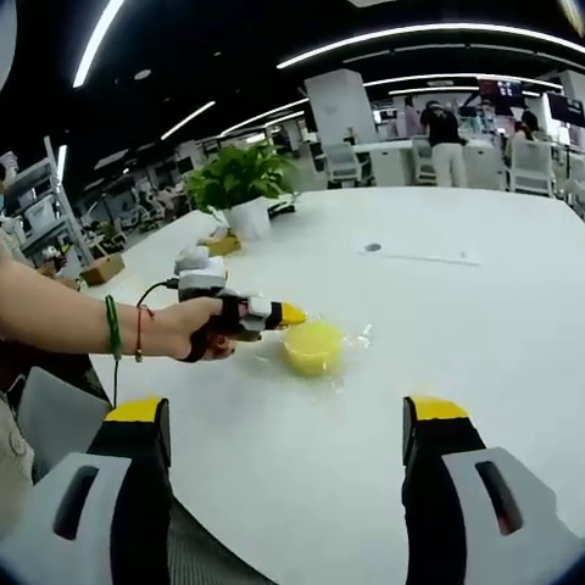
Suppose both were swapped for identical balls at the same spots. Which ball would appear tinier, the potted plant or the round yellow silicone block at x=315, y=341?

the potted plant

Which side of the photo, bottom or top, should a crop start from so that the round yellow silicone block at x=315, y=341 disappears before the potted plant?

bottom

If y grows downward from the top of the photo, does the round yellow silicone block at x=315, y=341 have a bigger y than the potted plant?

yes

